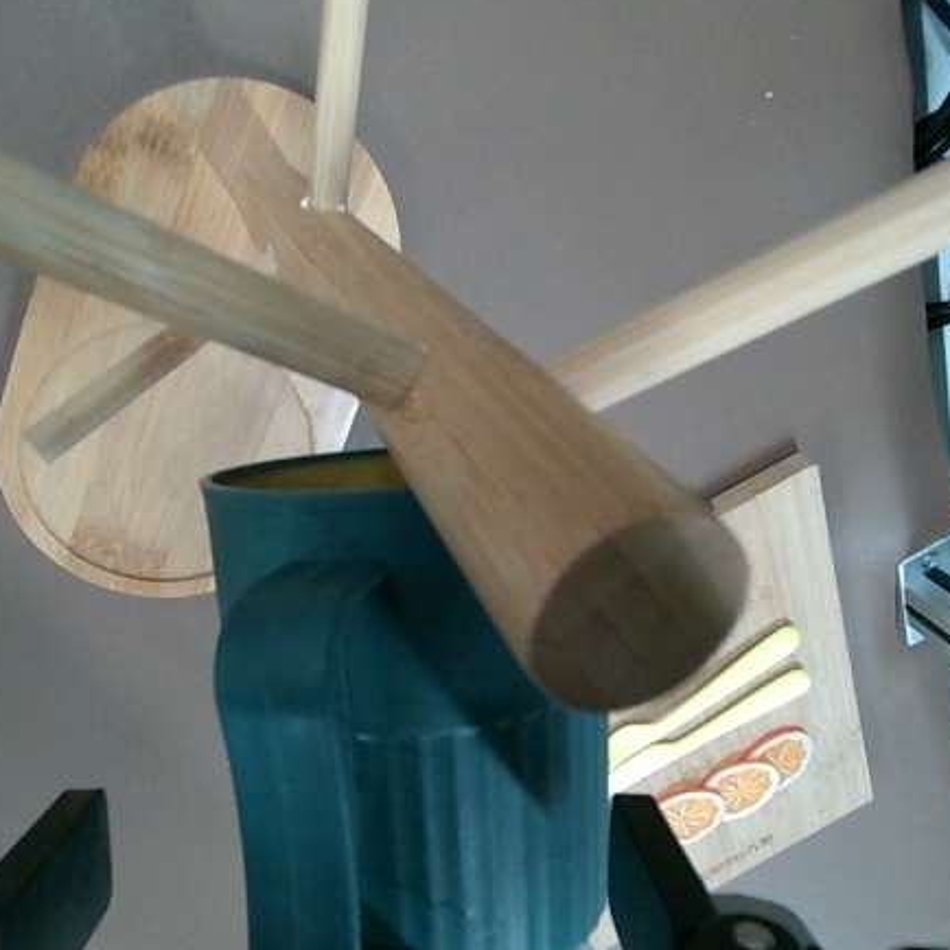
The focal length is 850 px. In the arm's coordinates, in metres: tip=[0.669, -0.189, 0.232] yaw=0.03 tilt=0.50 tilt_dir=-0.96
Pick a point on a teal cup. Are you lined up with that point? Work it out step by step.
Teal cup: at (421, 802)
Where the gripper would land: (358, 842)
Error right in the picture: about 0.006 m
Error up in the picture: about 0.034 m
Picture right, in the arm's axes = (cos(yaw), sin(yaw)) = (cos(0.03), sin(0.03)) = (1.000, 0.030)
Picture up, in the arm's axes = (-sin(yaw), cos(yaw)) = (-0.030, 1.000)
Move = error right * picture right + error up * picture up = 0.006 * (1.000, 0.030) + 0.034 * (-0.030, 1.000) = (0.005, 0.034) m
Target = tip + move = (0.669, -0.189) + (0.005, 0.034) = (0.674, -0.155) m
Length of the move = sqrt(0.005^2 + 0.034^2) = 0.034 m
Lined up (within 0.02 m)? 0.034 >= 0.02, so no
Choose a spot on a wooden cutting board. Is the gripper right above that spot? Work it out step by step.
Wooden cutting board: at (110, 506)
Where the gripper would land: (358, 842)
Error right in the picture: about -0.053 m
Error up in the picture: about -0.031 m (as if seen from straight overhead; perspective puts the point's pixel above the landing spot)
Picture right, in the arm's axes = (cos(yaw), sin(yaw)) = (cos(0.03), sin(0.03)) = (1.000, 0.030)
Picture up, in the arm's axes = (-sin(yaw), cos(yaw)) = (-0.030, 1.000)
Move = error right * picture right + error up * picture up = -0.053 * (1.000, 0.030) + (-0.031) * (-0.030, 1.000) = (-0.052, -0.033) m
Target = tip + move = (0.669, -0.189) + (-0.052, -0.033) = (0.617, -0.222) m
Length of the move = sqrt((-0.052)^2 + (-0.033)^2) = 0.062 m
Lined up (within 0.02 m)? 0.062 >= 0.02, so no
